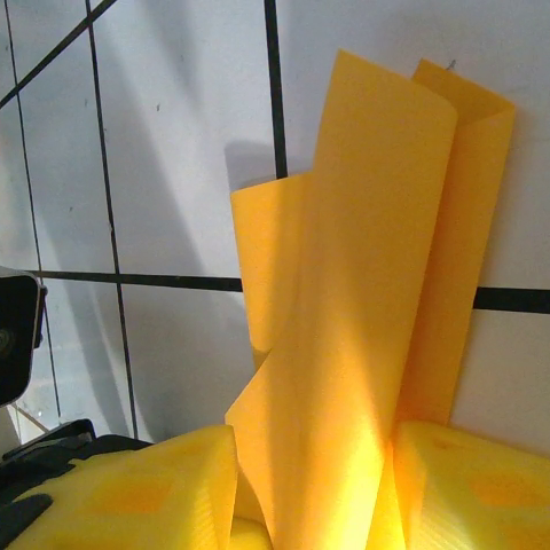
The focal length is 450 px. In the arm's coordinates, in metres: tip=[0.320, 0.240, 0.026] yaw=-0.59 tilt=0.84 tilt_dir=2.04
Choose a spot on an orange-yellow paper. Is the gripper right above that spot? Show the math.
Orange-yellow paper: at (312, 417)
Spot straight below the gripper: (313, 446)
Error right in the image ≈ 0.001 m
Error up in the image ≈ 0.008 m
Image right, in the arm's axes = (cos(yaw), sin(yaw)) = (cos(-0.59), sin(-0.59)) = (0.831, -0.556)
Image up, in the arm's axes = (-sin(yaw), cos(yaw)) = (0.556, 0.831)
Move = error right × image right + error up × image up = 0.001 × (0.831, -0.556) + 0.008 × (0.556, 0.831) = (0.005, 0.006) m
Target = tip + move = (0.320, 0.240) + (0.005, 0.006) = (0.325, 0.246) m
Length of the move = √(0.005² + 0.006²) = 0.008 m
Lined up (within 0.02 m)? 0.008 < 0.02, so yes
